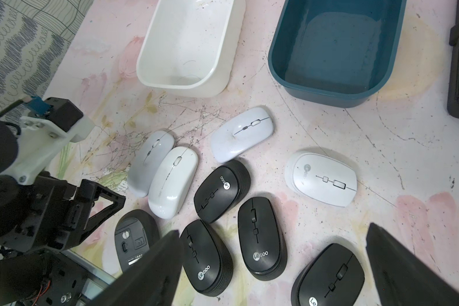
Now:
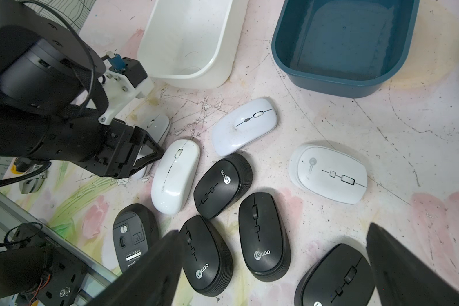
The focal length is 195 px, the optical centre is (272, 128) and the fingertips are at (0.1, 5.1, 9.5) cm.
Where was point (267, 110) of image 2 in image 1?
[264, 118]
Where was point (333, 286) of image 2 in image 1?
[326, 283]
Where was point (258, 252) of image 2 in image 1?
[256, 253]
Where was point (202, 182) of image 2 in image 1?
[202, 187]
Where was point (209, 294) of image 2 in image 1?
[210, 295]
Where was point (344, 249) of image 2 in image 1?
[336, 248]
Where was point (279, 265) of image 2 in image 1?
[277, 265]
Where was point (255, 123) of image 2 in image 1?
[252, 131]
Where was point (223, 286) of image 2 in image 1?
[224, 286]
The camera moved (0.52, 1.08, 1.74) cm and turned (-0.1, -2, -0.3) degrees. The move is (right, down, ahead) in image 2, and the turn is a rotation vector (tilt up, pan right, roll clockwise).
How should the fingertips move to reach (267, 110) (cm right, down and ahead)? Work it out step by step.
In image 1: (264, 118)
Lens distortion: small
Corrected for the turn = (264, 118) rotated by (0.1, 2, 0.3) degrees = (271, 118)
Shift in y = 118 - 110 = 8 px, too small to triangulate
Estimated depth ≈ 29.5 cm
Right of the camera = (x - centre x) * depth / focal length = (267 - 272) * 29.5 / 195 = -0.8 cm
Down from the camera = (y - centre y) * depth / focal length = (110 - 128) * 29.5 / 195 = -2.7 cm
Offset = (right, down, depth) - fingertips = (-0.8, -2.7, 29.5) - (0.1, 5.1, 9.5) = (-0.9, -7.8, 20.0) cm
If I closed now, would that point be between the fingertips? no
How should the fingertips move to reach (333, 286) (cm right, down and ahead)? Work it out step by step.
In image 1: (326, 283)
Lens distortion: small
Corrected for the turn = (326, 283) rotated by (0.1, 2, 0.3) degrees = (332, 284)
Shift in y = 284 - 286 = -2 px, too small to triangulate
Estimated depth ≈ 21.4 cm
Right of the camera ≈ 6.7 cm
Down from the camera ≈ 16.2 cm
Offset = (right, down, depth) - fingertips = (6.7, 16.2, 21.4) - (0.1, 5.1, 9.5) = (6.6, 11.1, 11.9) cm
If I closed now, would that point be between the fingertips? no
